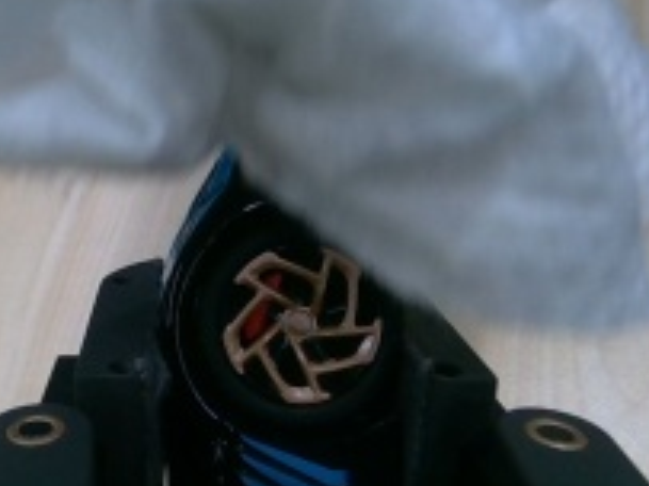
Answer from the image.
Q: What distance separates the small black-and-blue toy car at (282, 369) from the camera in inches? Roughly is fine. Number only.
A: 3
Q: Is it the spot at pixel (75, 231) or the spot at pixel (244, 346) that's closer to the camera?
A: spot at pixel (244, 346)
Q: Could you figure out which of the spot at pixel (298, 439) and the spot at pixel (33, 481) is farther away?
A: spot at pixel (298, 439)
